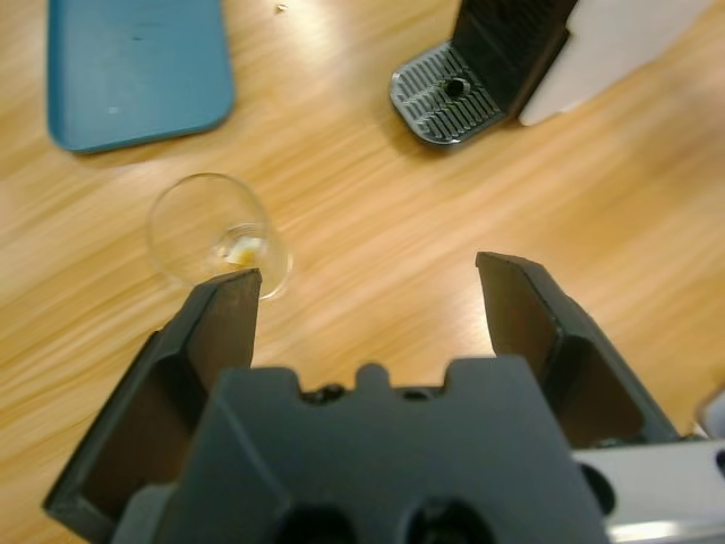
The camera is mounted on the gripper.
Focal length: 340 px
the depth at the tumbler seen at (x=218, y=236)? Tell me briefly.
Approximately 11.2 inches.
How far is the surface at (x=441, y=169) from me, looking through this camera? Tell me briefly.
Estimated at 11.7 inches.
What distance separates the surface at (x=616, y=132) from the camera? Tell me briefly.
Somewhere near 12.0 inches.
